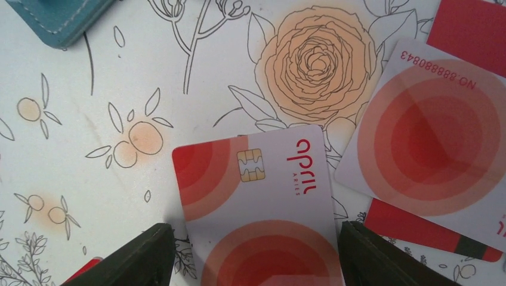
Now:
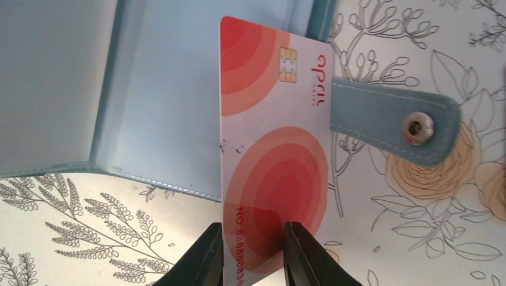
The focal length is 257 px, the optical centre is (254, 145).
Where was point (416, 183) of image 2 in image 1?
[288, 91]
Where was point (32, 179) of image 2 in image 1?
out of view
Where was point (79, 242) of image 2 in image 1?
out of view
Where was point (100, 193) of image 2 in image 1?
out of view
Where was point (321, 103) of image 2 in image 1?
moved
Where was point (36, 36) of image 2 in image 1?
out of view
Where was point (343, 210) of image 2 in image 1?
[190, 85]
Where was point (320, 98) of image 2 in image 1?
moved
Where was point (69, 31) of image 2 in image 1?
out of view
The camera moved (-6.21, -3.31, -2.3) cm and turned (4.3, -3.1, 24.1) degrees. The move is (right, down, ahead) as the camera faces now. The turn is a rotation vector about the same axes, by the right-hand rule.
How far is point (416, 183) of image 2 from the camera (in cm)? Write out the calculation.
In image 1: (288, 91)
Lens distortion: small
With the camera's turn undone = (288, 91) rotated by (-4.3, 3.1, -24.1) degrees = (280, 98)
Disparity in x = 280 - 416 = -136 px
Pixels from centre = 280 - 254 = 26 px
Depth = (focal length · move right - pixels from centre · move ahead) / disparity = (257 · (-6.21) - 26 · (-2.3)) / (-136) = (-1595.97 - (-59.8)) / (-136) = -1536.17 / (-136) = 11.3 cm
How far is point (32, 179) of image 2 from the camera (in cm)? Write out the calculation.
In image 1: out of view, so can't triangulate
Depth by eye ≈ 11.4 cm
